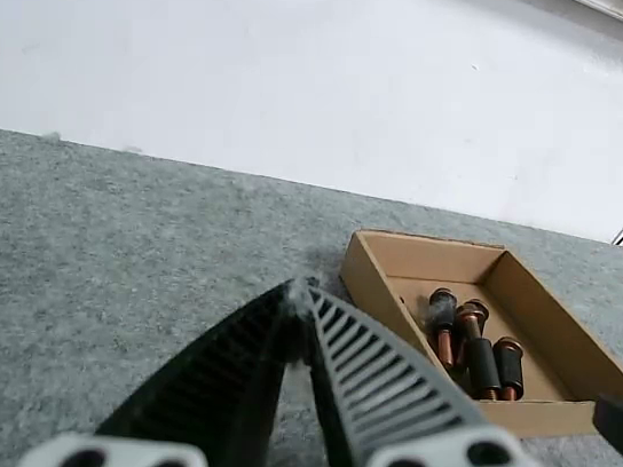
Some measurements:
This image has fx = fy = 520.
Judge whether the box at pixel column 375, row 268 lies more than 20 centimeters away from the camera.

yes

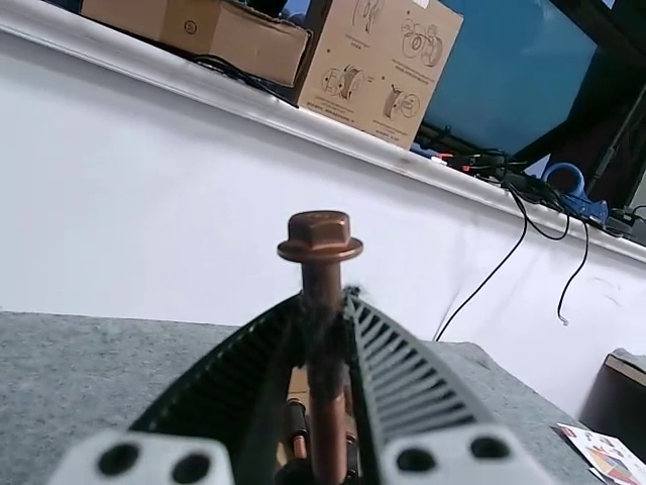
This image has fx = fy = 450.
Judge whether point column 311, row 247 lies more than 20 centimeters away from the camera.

no

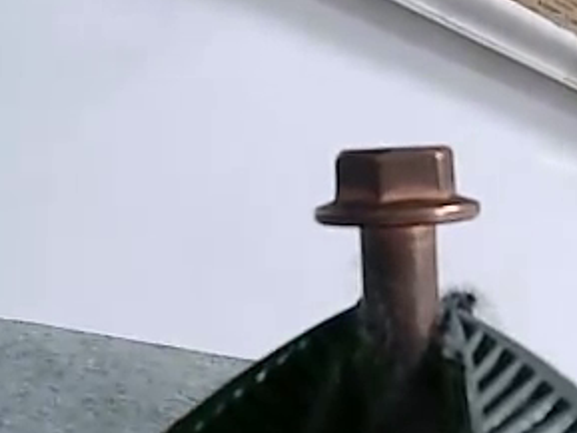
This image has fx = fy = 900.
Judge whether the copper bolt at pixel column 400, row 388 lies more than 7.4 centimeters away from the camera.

yes

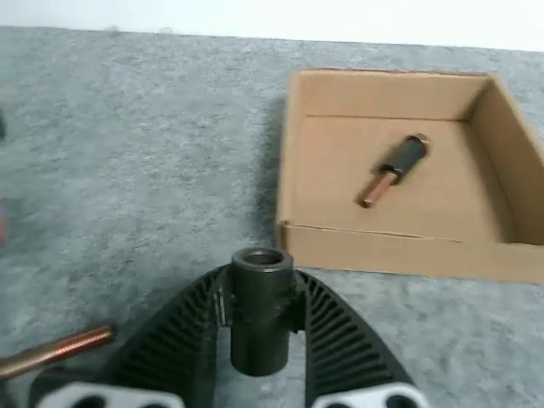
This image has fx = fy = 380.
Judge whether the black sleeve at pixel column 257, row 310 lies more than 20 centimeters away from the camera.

no

